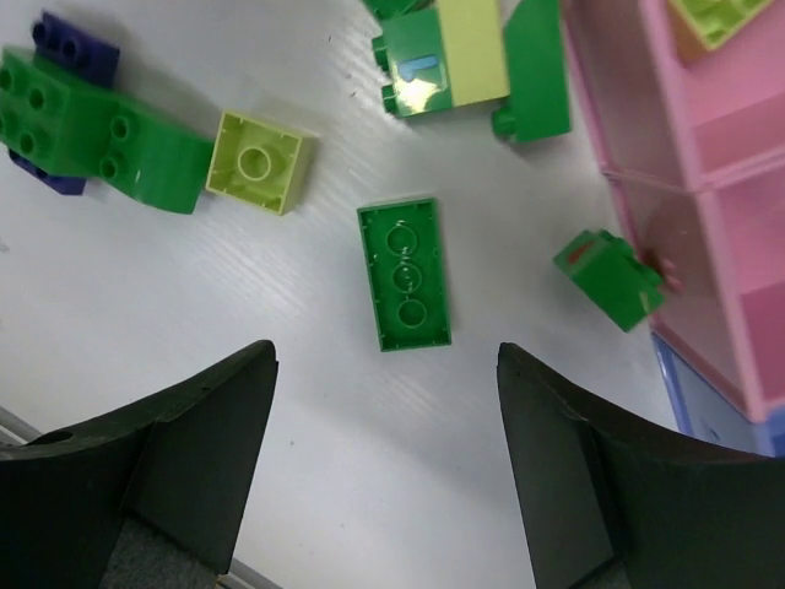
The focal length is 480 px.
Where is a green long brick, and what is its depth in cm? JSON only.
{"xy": [405, 276], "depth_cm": 20.5}
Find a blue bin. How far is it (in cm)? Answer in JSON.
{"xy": [712, 399], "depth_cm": 17.0}
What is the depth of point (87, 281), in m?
0.226
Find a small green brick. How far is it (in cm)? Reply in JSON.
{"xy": [607, 279], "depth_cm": 17.9}
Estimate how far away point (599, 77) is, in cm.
16.5
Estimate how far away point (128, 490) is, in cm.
7.2
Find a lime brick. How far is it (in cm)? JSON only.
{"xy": [718, 19], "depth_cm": 15.9}
